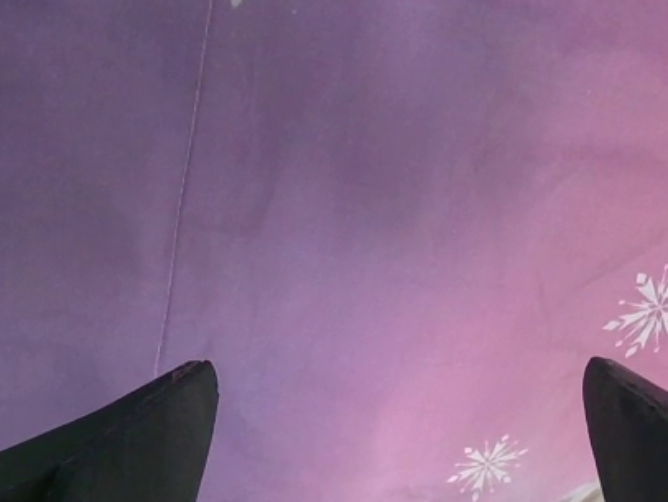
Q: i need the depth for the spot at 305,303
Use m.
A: The spot at 305,303 sits about 0.191 m away.
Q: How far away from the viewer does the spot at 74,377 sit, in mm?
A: 188 mm.
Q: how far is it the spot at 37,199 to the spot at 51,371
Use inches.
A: Close to 2.1 in.
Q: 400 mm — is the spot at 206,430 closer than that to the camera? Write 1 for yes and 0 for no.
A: 1
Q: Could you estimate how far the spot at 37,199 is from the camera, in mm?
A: I'd say 160 mm.
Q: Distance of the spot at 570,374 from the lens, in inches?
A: Roughly 9.2 in from the viewpoint.
